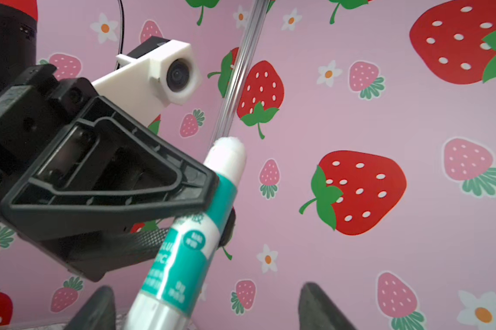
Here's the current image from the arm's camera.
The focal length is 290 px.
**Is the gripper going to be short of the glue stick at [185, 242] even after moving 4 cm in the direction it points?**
No

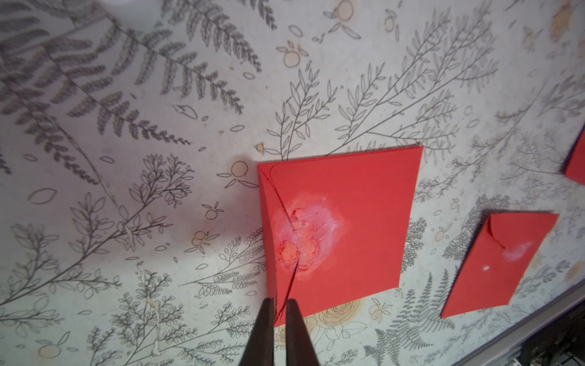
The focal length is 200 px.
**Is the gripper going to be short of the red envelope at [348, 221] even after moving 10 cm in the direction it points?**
No

